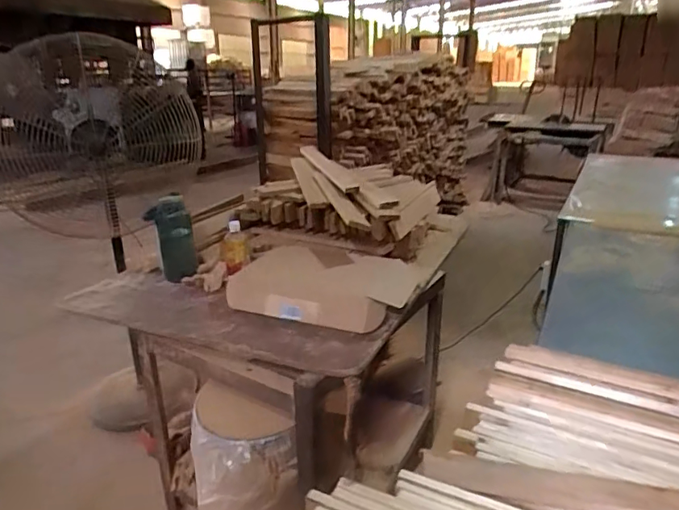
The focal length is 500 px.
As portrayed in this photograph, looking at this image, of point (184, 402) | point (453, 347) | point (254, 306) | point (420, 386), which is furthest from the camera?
point (453, 347)

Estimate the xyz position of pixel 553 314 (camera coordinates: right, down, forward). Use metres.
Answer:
(0.569, 0.157, 1.339)

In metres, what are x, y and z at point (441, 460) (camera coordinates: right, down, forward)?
(0.145, 0.292, 0.716)

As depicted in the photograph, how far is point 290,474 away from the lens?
119.9cm

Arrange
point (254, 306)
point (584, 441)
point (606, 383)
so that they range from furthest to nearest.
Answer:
point (254, 306)
point (606, 383)
point (584, 441)

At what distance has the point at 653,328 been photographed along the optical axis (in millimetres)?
1305

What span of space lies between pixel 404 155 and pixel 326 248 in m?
1.44

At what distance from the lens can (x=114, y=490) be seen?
5.938 feet

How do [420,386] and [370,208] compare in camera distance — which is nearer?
[370,208]

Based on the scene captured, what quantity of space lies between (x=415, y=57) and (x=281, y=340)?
203.5 cm

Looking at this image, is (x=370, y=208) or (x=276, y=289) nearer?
(x=276, y=289)

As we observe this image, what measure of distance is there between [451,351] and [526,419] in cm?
172.9

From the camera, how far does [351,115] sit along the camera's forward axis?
2.36 m

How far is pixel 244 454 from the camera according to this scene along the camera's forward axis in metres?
1.13

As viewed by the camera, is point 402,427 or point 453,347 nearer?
point 402,427

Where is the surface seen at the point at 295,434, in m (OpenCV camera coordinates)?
(-0.104, 0.423, 1.188)

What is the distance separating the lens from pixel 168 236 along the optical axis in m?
1.51

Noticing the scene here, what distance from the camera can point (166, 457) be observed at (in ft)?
5.40

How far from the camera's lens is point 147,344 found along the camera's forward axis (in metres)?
1.39

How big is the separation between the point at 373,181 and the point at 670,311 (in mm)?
1011

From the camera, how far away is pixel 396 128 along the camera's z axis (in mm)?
2709

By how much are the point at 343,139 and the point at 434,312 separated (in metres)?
1.13

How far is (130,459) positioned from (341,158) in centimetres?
161.2
